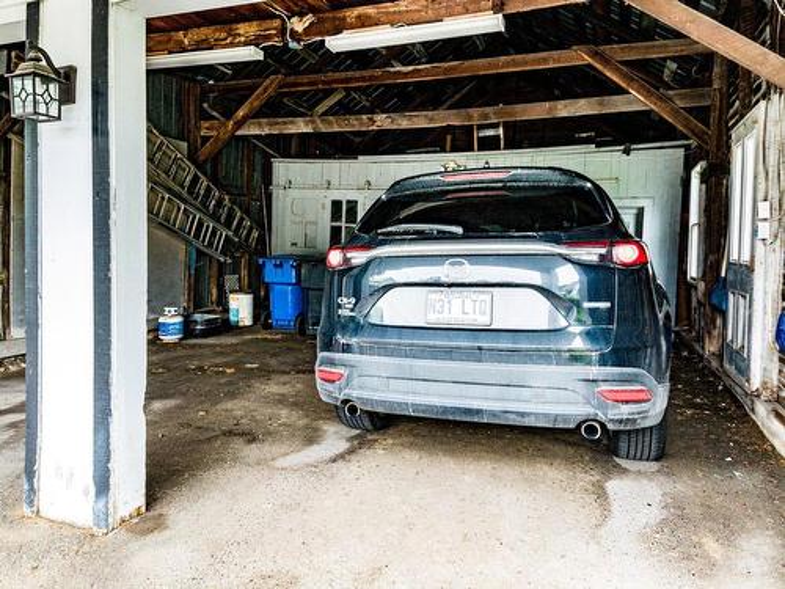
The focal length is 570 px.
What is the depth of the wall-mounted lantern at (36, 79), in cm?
199.0
